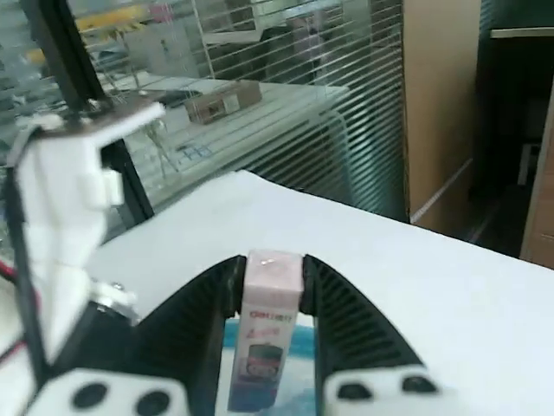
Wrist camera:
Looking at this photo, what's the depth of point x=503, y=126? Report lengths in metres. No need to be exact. 1.77 metres
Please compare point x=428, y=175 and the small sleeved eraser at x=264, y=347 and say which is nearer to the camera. the small sleeved eraser at x=264, y=347
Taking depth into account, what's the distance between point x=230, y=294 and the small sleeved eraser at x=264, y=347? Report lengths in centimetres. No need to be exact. 3 centimetres
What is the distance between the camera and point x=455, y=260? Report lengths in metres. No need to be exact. 0.45 metres
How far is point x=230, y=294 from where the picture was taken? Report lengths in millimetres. 118 millimetres
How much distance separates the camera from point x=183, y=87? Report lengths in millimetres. 693 millimetres
